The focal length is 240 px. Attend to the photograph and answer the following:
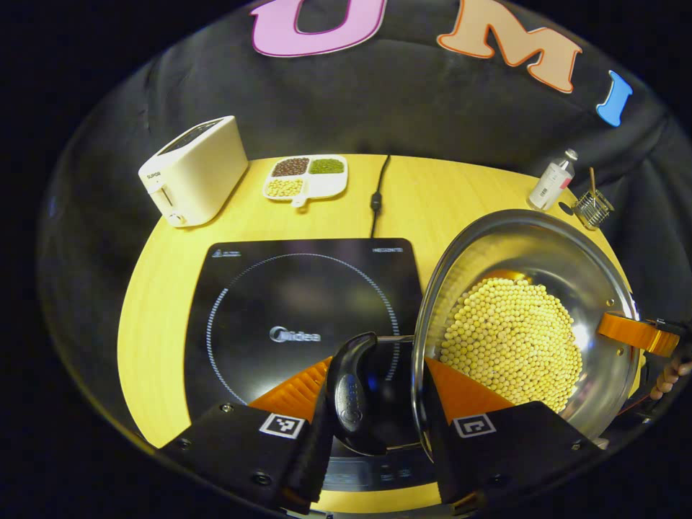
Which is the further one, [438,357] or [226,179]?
[226,179]

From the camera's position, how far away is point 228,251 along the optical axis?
26.9 cm

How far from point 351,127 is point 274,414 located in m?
0.547

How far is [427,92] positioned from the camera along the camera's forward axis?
1.086 feet

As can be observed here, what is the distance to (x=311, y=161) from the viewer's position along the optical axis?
444 millimetres

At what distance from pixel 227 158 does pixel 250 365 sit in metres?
0.393

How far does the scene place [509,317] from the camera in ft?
0.548

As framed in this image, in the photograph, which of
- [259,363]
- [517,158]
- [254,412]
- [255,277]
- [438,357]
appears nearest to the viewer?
[254,412]

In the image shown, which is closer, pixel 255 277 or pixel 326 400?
pixel 326 400

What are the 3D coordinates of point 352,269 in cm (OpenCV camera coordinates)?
(0.7, 1.2, 25.7)

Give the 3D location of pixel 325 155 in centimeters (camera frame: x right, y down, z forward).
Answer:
(-5.2, -25.8, 45.9)

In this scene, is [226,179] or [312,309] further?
[226,179]

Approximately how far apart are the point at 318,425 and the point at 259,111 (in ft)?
1.915

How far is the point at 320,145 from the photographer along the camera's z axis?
48.3 centimetres

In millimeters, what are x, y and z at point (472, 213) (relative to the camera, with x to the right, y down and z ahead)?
(234, -100, 377)

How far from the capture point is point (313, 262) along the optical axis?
0.858ft

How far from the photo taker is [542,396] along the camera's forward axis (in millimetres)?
116

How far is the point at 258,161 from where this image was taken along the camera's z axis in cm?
47.9

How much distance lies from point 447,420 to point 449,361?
0.106 m

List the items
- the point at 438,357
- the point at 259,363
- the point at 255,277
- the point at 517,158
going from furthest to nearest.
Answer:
the point at 517,158, the point at 255,277, the point at 259,363, the point at 438,357

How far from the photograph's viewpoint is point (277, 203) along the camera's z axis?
0.388 m

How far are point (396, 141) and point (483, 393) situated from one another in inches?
21.65

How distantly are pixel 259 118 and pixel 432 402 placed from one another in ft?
1.965
